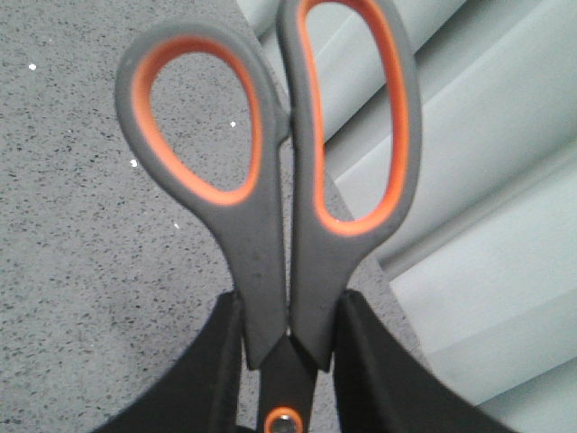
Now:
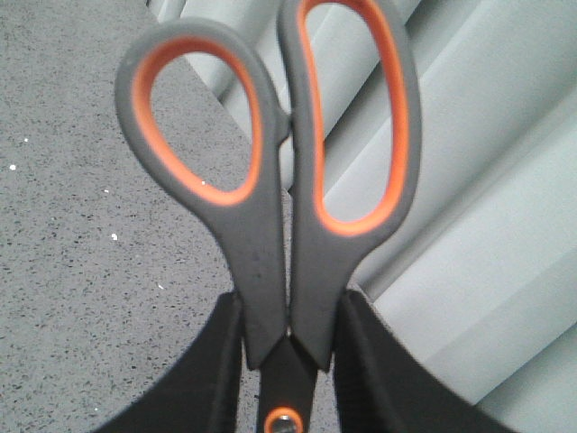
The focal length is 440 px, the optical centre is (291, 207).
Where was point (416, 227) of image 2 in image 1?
[452, 211]
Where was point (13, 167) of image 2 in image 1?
[33, 67]
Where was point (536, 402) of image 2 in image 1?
[543, 412]
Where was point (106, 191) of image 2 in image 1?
hidden
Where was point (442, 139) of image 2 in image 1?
[503, 119]
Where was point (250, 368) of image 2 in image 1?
on the gripper
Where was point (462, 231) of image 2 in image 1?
[504, 223]
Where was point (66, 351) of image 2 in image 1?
[69, 277]
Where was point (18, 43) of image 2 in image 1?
out of view
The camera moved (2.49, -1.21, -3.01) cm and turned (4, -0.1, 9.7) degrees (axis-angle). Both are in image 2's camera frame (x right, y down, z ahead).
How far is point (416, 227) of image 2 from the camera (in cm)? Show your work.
In image 1: (452, 211)
Lens distortion: small
Corrected for the turn = (452, 211) rotated by (-4, 0.1, -9.7) degrees = (454, 214)
Shift in x = 454 - 416 = 38 px
Pixels from centre = 454 - 291 = 163 px
Depth = (focal length * move right - pixels from centre * move ahead) / shift = (440 * 2.49 - 163 * (-3.01)) / 38 = (1095.6 - (-490.63)) / 38 = 1586.23 / 38 = 41.7 cm
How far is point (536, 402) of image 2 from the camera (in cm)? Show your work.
In image 1: (543, 412)
Lens distortion: small
Corrected for the turn = (543, 412) rotated by (-4, 0.1, -9.7) degrees = (587, 403)
Shift in x = 587 - 536 = 51 px
Pixels from centre = 587 - 291 = 296 px
Depth = (focal length * move right - pixels from centre * move ahead) / shift = (440 * 2.49 - 296 * (-3.01)) / 51 = (1095.6 - (-890.96)) / 51 = 1986.56 / 51 = 39.0 cm
